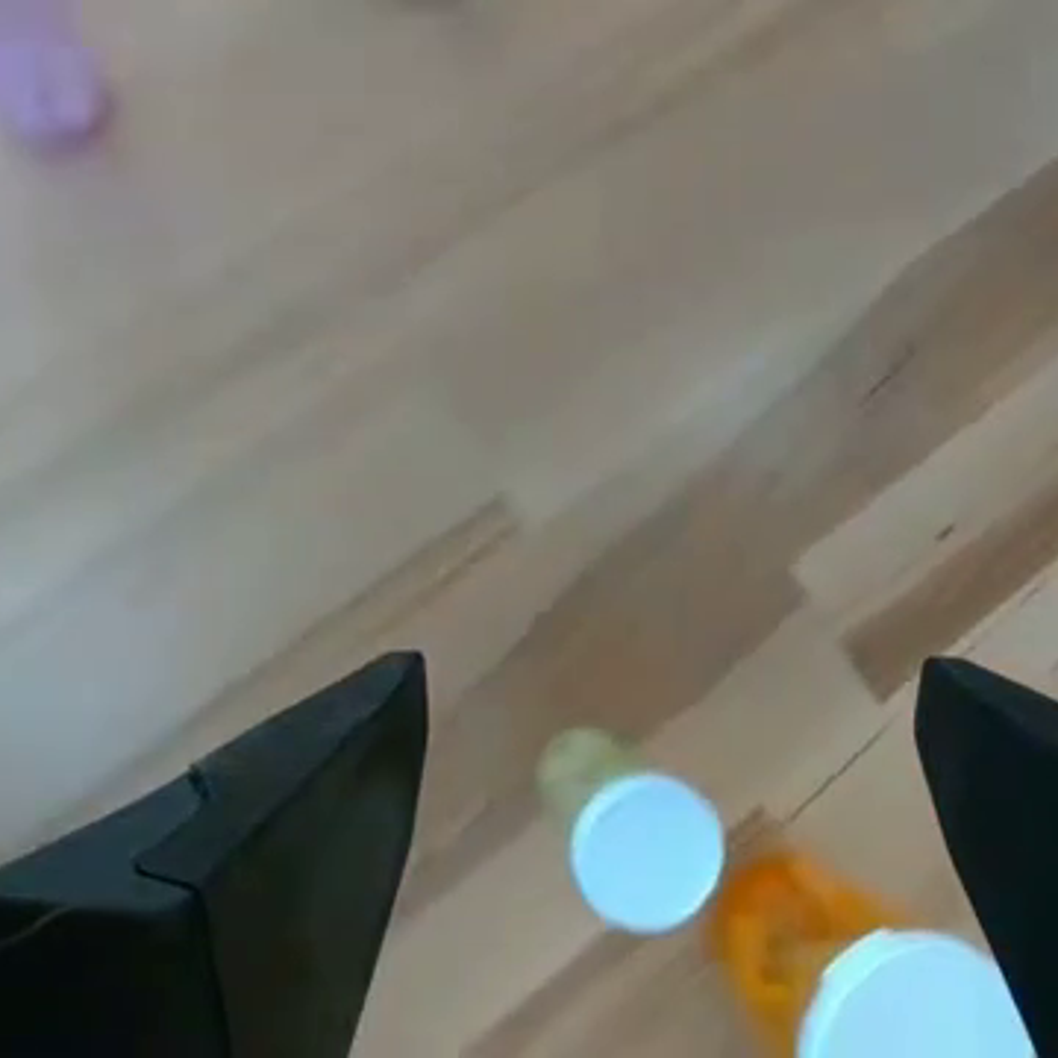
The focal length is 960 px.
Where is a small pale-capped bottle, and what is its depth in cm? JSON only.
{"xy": [645, 847], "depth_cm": 16.8}
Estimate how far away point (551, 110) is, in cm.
22.5
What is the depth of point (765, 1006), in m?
0.216
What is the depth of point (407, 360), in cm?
21.8
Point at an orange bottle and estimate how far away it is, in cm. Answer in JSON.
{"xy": [865, 980], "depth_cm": 17.4}
